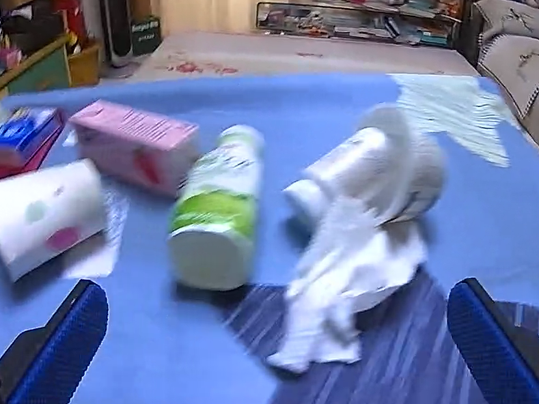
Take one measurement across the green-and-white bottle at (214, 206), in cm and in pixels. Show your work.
Physical size ≈ 5.1 cm
Edges: (175, 203), (258, 211)
Size in the image = √((258 − 175)² + (211 − 203)²) = 83 px
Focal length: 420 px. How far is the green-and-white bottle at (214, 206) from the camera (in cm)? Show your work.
Depth = focal length × physical size / size in the image = 420 × 5.1 / 83 = 25.8 cm
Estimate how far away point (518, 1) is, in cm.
190.2
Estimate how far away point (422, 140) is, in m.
0.272
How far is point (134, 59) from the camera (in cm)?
249.2
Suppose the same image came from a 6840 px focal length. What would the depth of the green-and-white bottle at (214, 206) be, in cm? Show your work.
Depth = focal length × physical size / size in the image = 6840 × 5.1 / 83 = 420.3 cm
